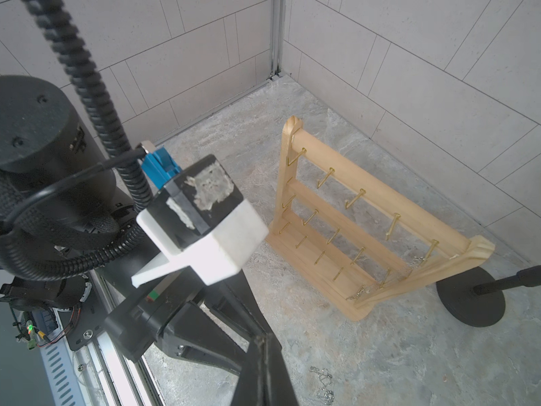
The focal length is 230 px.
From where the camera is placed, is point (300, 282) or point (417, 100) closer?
point (300, 282)

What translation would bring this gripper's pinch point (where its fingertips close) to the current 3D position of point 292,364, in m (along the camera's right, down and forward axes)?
(0.042, 0.216, 0.304)

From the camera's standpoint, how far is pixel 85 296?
429 millimetres

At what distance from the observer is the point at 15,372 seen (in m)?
0.371

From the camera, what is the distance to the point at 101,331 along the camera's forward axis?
0.405 m

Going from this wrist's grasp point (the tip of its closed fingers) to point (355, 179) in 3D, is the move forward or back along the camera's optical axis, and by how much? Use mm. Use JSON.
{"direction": "forward", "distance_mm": 159}

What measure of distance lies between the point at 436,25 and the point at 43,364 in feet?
3.030

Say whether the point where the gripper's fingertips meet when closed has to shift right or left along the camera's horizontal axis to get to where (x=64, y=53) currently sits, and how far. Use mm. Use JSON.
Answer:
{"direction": "left", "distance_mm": 63}

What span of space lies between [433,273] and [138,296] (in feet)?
0.901

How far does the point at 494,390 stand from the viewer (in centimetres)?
38.9

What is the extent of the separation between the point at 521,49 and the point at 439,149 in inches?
7.94

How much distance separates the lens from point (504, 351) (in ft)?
1.375

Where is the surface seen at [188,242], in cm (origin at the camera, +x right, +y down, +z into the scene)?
(-3.7, 1.7, 10.0)

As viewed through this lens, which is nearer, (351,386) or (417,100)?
(351,386)

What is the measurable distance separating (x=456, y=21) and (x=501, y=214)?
373 mm

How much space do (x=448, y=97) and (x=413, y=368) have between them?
495 millimetres

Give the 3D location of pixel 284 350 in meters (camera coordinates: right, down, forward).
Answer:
(0.024, 0.252, 0.407)

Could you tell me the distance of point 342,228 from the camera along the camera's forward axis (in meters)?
0.327

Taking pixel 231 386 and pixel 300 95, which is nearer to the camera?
pixel 231 386

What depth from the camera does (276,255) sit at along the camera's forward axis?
19.36 inches

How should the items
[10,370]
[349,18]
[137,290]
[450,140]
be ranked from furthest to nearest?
1. [349,18]
2. [450,140]
3. [10,370]
4. [137,290]

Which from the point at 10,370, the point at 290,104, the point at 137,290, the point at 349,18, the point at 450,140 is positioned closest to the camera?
the point at 137,290

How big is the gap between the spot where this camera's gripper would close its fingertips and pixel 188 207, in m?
0.062

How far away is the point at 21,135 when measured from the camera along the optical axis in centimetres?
10.9

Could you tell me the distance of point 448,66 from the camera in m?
0.466

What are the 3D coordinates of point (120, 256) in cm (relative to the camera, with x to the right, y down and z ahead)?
(-10.5, 3.5, 15.3)

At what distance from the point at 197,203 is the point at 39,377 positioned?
550 millimetres
